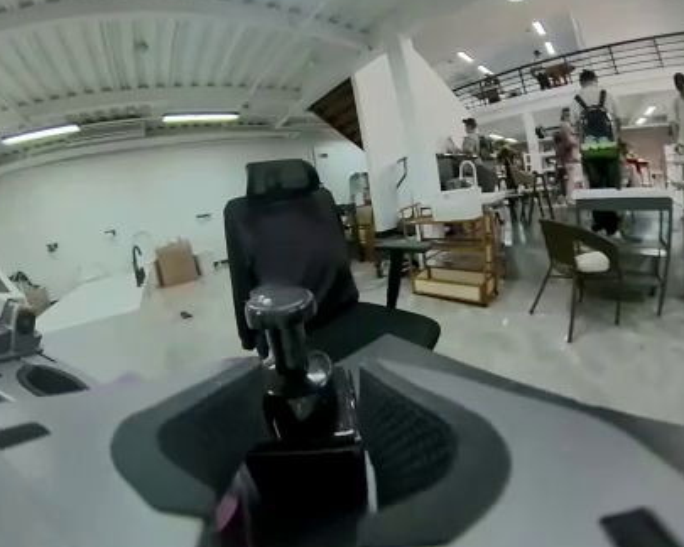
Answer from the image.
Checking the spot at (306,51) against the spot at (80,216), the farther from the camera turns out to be the spot at (80,216).
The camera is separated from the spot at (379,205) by 3.39 m.
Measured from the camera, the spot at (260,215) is 0.95 m away.
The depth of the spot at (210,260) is 4.31 m.
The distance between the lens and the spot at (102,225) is 3.37 m.
